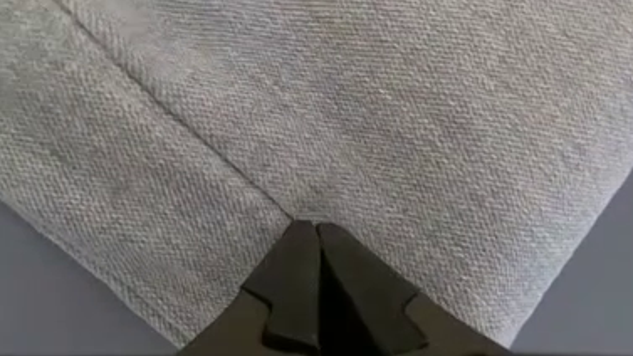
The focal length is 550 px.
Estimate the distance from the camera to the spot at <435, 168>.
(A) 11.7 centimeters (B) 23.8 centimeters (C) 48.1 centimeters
(A)
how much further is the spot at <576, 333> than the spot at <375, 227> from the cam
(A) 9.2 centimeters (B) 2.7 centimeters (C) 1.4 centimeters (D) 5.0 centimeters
(B)
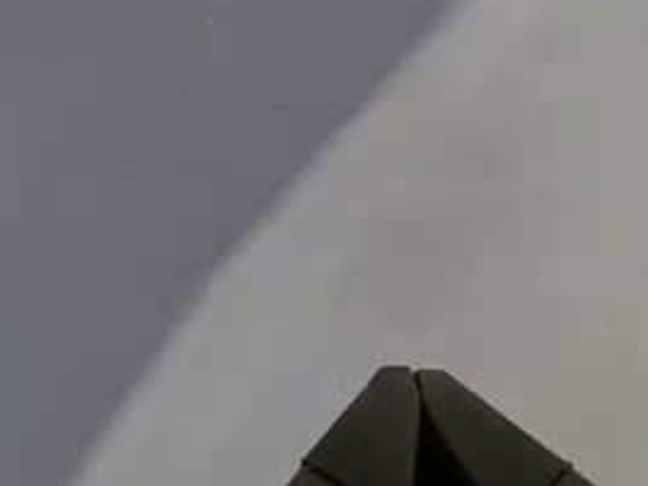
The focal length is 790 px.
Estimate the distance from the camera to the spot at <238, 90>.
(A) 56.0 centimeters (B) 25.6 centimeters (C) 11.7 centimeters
(B)
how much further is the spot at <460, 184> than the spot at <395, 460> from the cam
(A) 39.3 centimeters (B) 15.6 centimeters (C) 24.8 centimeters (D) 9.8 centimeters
(B)
